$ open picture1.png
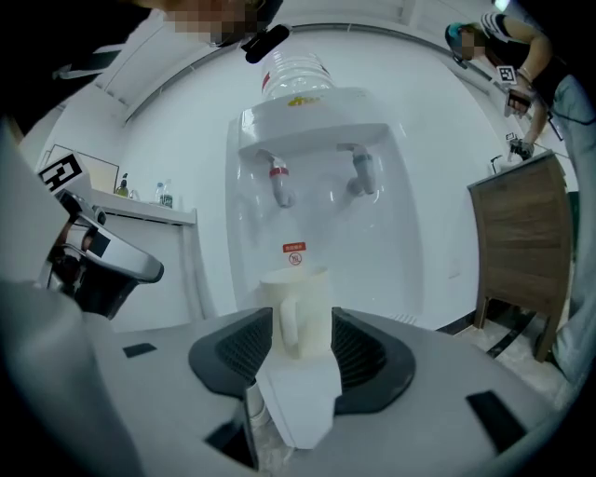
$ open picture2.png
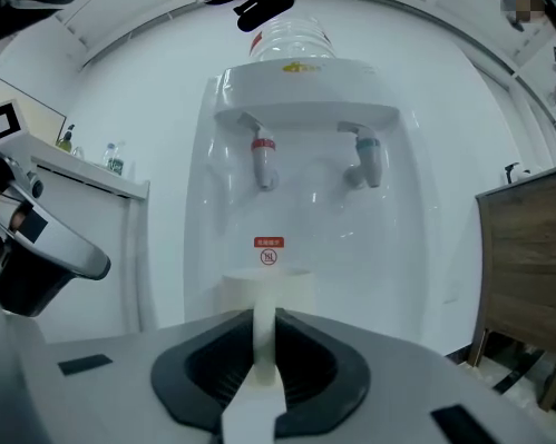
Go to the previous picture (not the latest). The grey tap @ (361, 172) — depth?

Estimated at 150mm.

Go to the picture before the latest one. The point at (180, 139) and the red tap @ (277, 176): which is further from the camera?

The point at (180, 139).

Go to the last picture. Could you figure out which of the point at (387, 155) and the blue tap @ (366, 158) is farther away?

It would be the point at (387, 155).

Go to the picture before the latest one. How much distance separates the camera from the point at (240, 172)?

It's about 199mm away.

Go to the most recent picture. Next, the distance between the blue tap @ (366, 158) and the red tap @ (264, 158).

About 98mm apart.

